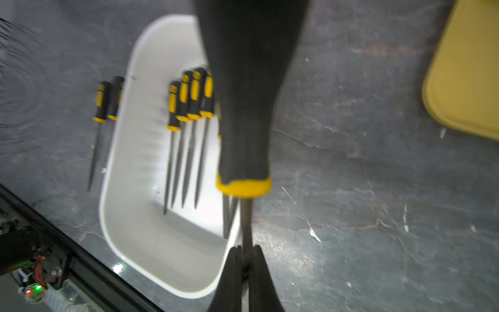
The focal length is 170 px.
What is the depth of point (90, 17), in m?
0.304
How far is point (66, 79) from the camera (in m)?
0.323
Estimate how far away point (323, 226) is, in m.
0.191
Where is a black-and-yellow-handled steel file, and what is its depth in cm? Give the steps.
Pixel: (104, 86)
Opposite edges: (89, 190), (105, 81)
Size in pixels = √((105 - 89)² + (190 - 81)²) = 110 px
True size ≈ 17.6 cm
Depth = focal length × true size / size in pixels = 170 × 17.6 / 110 = 27.2 cm
